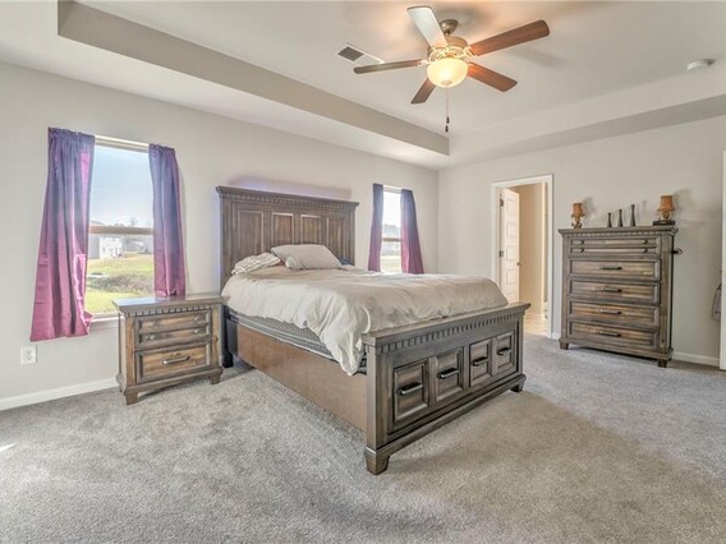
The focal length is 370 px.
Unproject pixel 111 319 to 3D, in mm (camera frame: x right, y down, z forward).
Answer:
(-2124, 407, 3237)

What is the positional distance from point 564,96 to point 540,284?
3.66 meters

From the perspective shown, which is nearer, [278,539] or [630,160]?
[278,539]

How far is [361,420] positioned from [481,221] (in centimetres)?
428

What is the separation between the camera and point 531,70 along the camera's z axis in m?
3.29

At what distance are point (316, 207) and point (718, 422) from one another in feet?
12.9

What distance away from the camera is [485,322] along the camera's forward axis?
2.61 m

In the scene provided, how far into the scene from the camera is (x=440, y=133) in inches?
199

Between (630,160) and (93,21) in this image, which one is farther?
(630,160)

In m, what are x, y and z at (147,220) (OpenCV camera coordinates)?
(-1.96, -0.47, 3.47)

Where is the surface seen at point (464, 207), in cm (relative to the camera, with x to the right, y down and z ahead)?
(159, -100, 579)

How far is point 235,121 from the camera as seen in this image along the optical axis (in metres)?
3.90

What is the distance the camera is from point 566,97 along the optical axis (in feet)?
12.6

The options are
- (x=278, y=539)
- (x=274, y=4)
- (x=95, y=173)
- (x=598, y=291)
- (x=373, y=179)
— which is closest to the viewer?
(x=278, y=539)

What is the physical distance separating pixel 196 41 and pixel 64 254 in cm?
191

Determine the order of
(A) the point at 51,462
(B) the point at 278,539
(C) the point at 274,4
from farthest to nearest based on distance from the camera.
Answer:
(C) the point at 274,4 → (A) the point at 51,462 → (B) the point at 278,539

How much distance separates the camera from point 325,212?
4491 millimetres

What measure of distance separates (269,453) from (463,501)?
107cm

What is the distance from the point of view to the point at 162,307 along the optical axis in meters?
2.90

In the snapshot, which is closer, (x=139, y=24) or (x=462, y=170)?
(x=139, y=24)

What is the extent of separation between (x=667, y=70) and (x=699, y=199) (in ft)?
4.51

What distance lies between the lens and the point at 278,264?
3817 millimetres

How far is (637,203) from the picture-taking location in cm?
412
